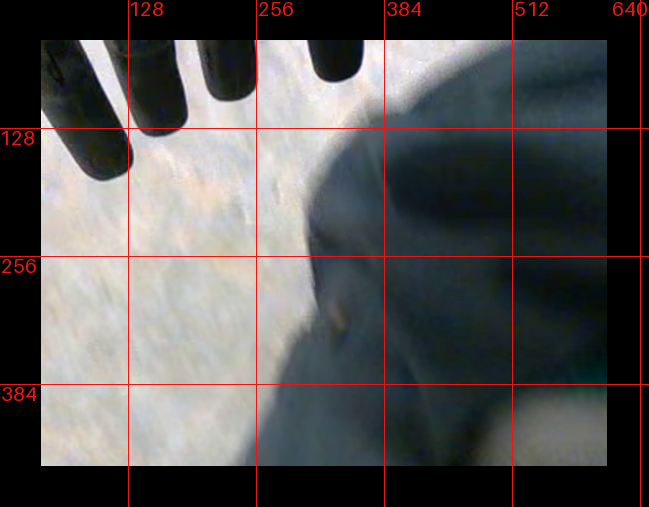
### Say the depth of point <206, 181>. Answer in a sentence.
Along the camera's viewing axis, point <206, 181> is 468 millimeters out.

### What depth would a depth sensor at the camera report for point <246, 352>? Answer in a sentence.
The estimated depth of point <246, 352> from the camera is 465 millimeters.

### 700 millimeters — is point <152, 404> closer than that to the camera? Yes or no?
Yes

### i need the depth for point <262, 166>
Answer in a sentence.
In this image, the depth of point <262, 166> is roughly 477 millimeters.

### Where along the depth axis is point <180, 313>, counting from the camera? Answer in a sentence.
In camera coordinates, point <180, 313> has a depth of 459 millimeters.

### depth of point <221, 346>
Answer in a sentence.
The range from the camera to point <221, 346> is 463 millimeters.

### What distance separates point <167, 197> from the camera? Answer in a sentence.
The distance from the camera to point <167, 197> is 462 millimeters.

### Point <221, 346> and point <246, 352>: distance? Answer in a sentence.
Measured in 3D, the distance from point <221, 346> to point <246, 352> is 18 millimeters.

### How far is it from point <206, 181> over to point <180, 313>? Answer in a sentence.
Point <206, 181> and point <180, 313> are 95 millimeters apart.

